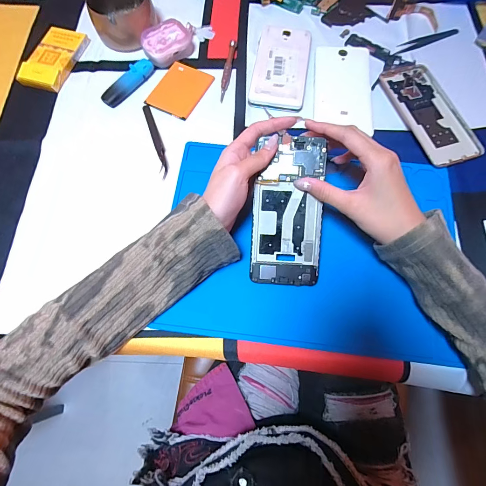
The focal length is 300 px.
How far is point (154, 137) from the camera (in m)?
0.38
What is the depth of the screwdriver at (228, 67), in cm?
41.8
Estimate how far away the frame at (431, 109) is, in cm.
39.2
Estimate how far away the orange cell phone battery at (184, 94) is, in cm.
40.9
